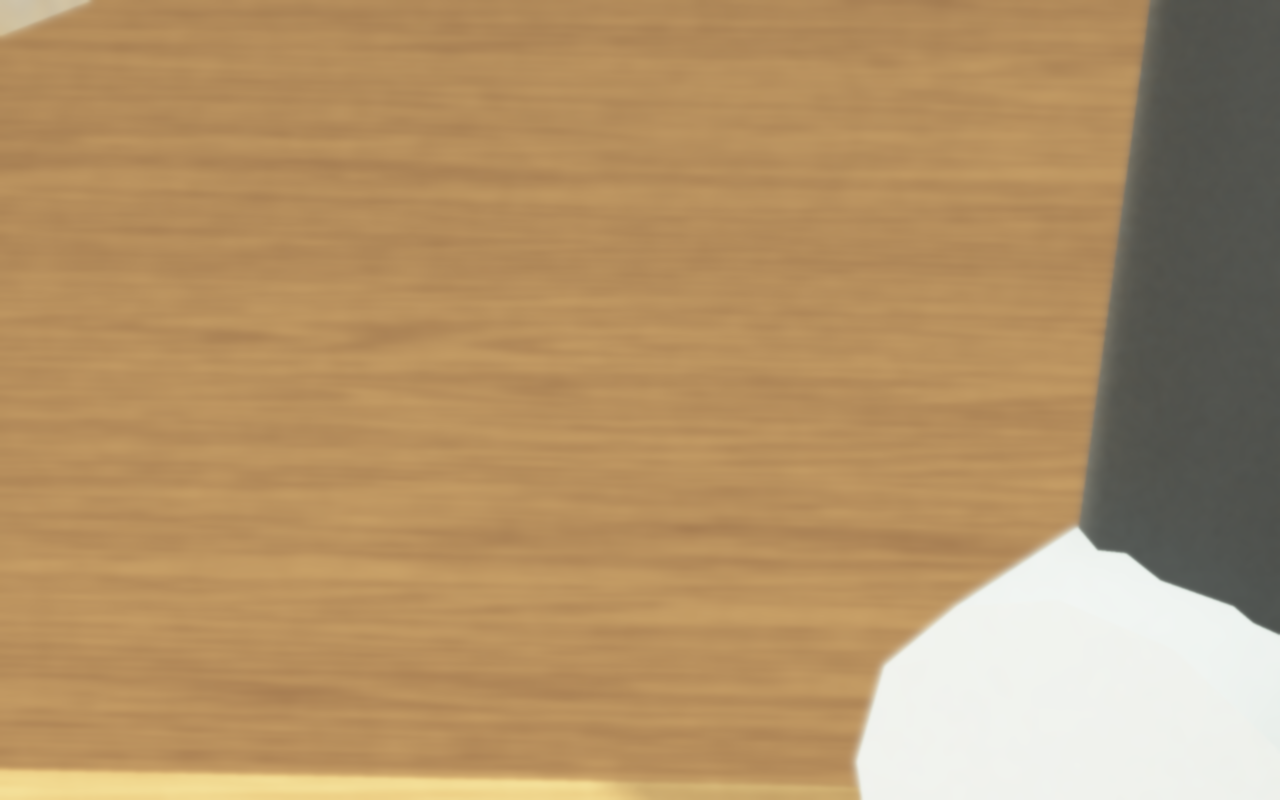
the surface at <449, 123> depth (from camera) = 8.8 feet
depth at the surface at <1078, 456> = 7.5 feet
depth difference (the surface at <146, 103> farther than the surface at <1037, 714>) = 7.3 feet
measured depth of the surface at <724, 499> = 7.3 feet
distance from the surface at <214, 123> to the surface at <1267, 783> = 7.4 feet
